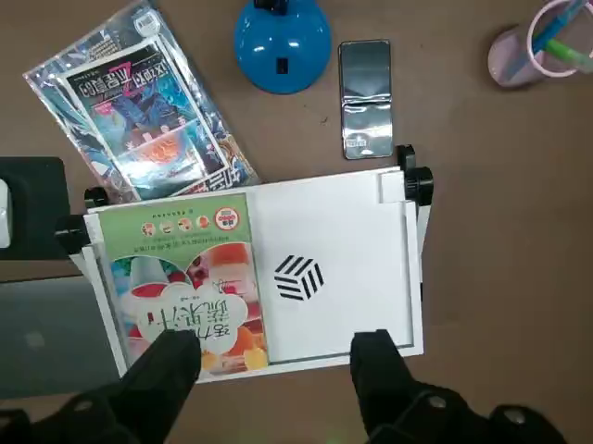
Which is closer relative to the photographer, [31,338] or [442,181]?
[442,181]

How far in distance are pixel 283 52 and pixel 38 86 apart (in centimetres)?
35.7

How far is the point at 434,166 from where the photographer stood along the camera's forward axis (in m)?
0.559

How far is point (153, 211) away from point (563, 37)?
1.881 ft

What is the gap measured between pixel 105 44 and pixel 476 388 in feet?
2.719

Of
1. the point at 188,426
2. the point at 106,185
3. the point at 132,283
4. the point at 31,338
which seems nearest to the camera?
the point at 132,283

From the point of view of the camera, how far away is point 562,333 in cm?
62.9

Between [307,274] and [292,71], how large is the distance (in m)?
0.291

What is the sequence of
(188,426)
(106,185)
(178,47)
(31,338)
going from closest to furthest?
1. (178,47)
2. (106,185)
3. (31,338)
4. (188,426)

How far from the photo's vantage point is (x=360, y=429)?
2.180 feet

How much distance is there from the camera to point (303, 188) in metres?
0.447

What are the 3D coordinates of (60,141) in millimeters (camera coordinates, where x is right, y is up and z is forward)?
(-361, 128, 536)

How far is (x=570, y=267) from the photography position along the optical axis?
23.67 inches

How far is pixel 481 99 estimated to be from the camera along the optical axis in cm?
53.8

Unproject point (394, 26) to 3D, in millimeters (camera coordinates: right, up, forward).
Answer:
(137, 288, 513)

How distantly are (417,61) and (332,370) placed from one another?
525 millimetres

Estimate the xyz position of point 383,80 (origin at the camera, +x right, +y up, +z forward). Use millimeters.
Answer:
(123, 213, 524)

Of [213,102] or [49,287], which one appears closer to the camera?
[213,102]

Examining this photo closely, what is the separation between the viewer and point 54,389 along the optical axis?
625mm

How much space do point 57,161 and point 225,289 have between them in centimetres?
33.9

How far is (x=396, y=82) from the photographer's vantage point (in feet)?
1.741

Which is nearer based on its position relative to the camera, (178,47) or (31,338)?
(178,47)

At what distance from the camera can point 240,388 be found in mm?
639
